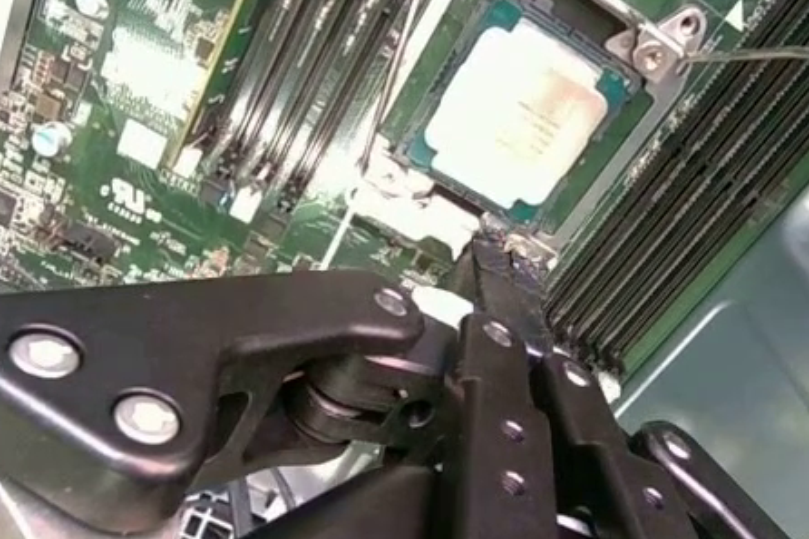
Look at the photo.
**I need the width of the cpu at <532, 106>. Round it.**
4 centimeters

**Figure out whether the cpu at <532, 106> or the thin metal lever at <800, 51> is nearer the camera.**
The thin metal lever

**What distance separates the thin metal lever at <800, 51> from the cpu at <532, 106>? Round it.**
7 centimeters

